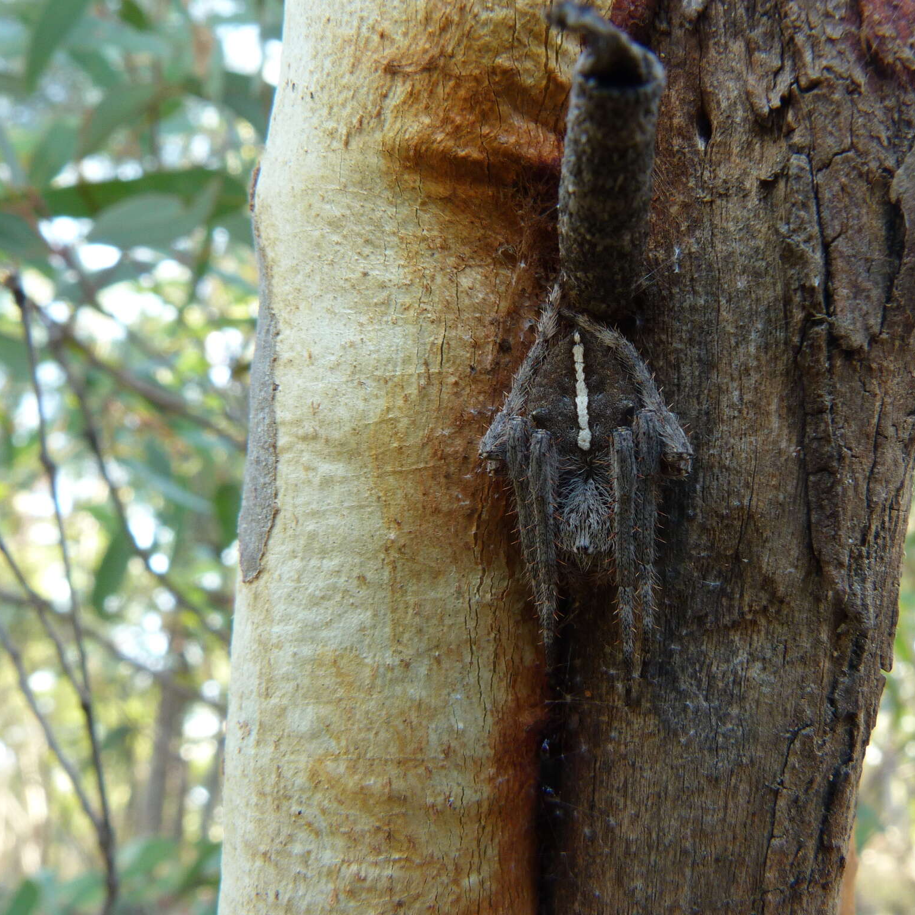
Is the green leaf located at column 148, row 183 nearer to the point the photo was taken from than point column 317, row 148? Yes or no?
No.
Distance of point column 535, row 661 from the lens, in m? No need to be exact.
Approximately 0.19 m.
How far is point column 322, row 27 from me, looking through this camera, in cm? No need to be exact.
Somewhere near 19 cm.
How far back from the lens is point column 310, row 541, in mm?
Estimated at 181 mm.
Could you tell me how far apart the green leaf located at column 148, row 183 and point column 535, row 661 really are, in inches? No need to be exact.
Close to 12 in.
